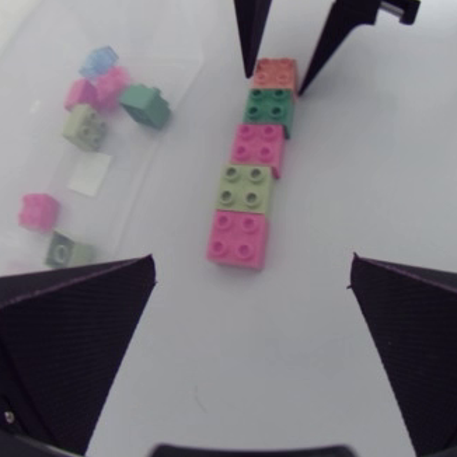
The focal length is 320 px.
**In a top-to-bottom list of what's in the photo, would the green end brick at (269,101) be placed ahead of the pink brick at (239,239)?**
Yes

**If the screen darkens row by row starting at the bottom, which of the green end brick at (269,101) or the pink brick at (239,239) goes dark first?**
The pink brick

